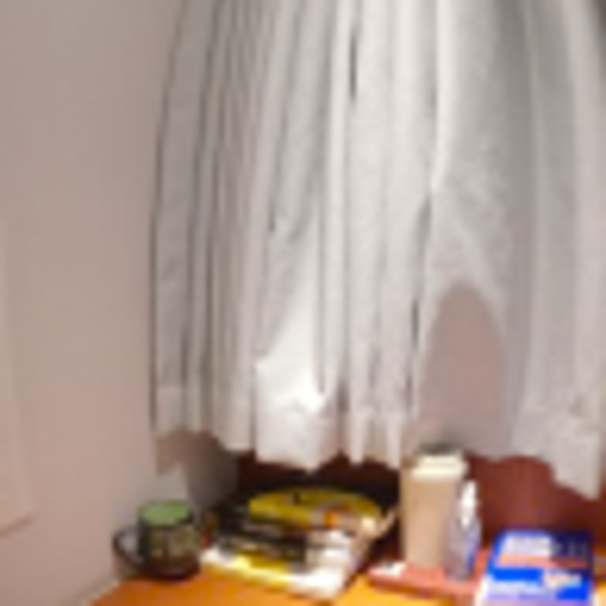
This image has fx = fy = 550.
Tell me how far into the scene the spot at column 340, row 265 sits, measured from the camera. A rough figure will do. Answer in a sentence.
It's roughly 0.64 m from the lens.

Are the camera and the spot at column 84, row 115 separated by more than 0.3 m?
yes

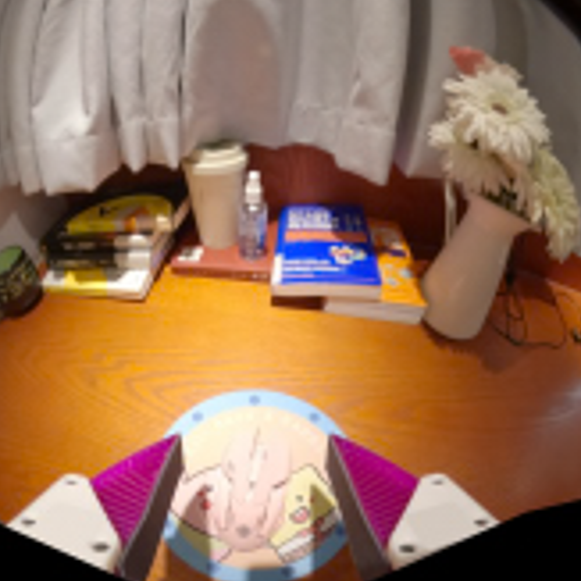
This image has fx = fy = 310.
Tell me how far into the scene the spot at column 279, row 254 sits, measured from the camera. A rough figure will do. Answer in a sentence.
It's roughly 0.45 m from the lens.

Are the camera and the spot at column 33, row 247 separated by more than 0.2 m?
yes

